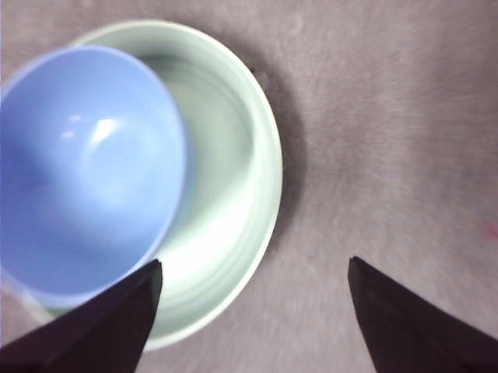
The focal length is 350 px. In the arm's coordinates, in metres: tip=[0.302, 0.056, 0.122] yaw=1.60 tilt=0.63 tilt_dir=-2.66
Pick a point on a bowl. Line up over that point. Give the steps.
Bowl: at (78, 172)
Going straight down, the gripper lands at: (302, 263)
Offset right in the image ≈ -0.153 m
Offset up in the image ≈ 0.060 m
Image right, in the arm's axes = (cos(yaw), sin(yaw)) = (cos(1.60), sin(1.60)) = (-0.029, 1.000)
Image up, in the arm's axes = (-sin(yaw), cos(yaw)) = (-1.000, -0.029)
Move = offset right · image right + offset up · image up = -0.153 · (-0.029, 1.000) + 0.060 · (-1.000, -0.029) = (-0.056, -0.155) m
Goal = tip + move = (0.302, 0.056) + (-0.056, -0.155) = (0.246, -0.099) m
Distance to move = √((-0.056)² + (-0.155)²) = 0.165 m
Lined up to begin with (within 0.02 m)? 0.165 ≥ 0.02, so no
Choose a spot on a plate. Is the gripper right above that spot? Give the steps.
Plate: at (234, 179)
Going straight down, the gripper lands at: (302, 263)
Offset right in the image ≈ -0.041 m
Offset up in the image ≈ 0.051 m
Image right, in the arm's axes = (cos(yaw), sin(yaw)) = (cos(1.60), sin(1.60)) = (-0.029, 1.000)
Image up, in the arm's axes = (-sin(yaw), cos(yaw)) = (-1.000, -0.029)
Move = offset right · image right + offset up · image up = -0.041 · (-0.029, 1.000) + 0.051 · (-1.000, -0.029) = (-0.050, -0.042) m
Goal = tip + move = (0.302, 0.056) + (-0.050, -0.042) = (0.252, 0.014) m
Distance to move = √((-0.050)² + (-0.042)²) = 0.065 m
Lined up (within 0.02 m)? 0.065 ≥ 0.02, so no
